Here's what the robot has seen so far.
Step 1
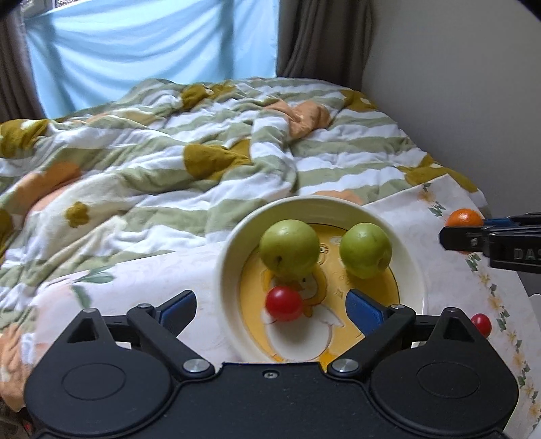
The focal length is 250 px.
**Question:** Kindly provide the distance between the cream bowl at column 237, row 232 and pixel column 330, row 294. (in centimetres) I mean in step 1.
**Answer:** Somewhere around 10.6 cm.

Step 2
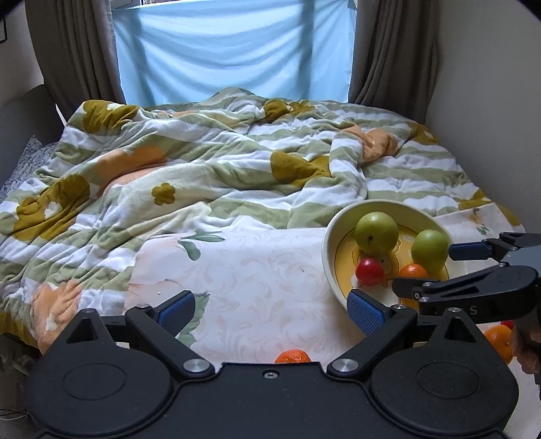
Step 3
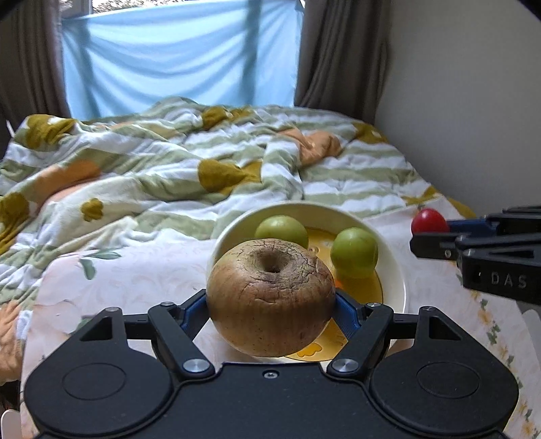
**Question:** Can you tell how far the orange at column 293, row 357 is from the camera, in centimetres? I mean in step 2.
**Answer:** 19.9 cm or so.

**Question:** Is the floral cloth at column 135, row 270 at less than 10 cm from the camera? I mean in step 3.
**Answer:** no

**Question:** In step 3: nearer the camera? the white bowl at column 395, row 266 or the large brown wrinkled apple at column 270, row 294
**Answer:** The large brown wrinkled apple, I think.

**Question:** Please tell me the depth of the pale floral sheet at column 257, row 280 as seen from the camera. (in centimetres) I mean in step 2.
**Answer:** I'd say 28.1 cm.

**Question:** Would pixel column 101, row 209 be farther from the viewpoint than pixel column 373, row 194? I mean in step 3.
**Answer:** no

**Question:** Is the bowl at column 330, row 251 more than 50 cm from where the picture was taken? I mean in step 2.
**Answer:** no

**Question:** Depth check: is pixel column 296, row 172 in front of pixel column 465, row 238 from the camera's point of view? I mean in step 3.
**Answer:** no

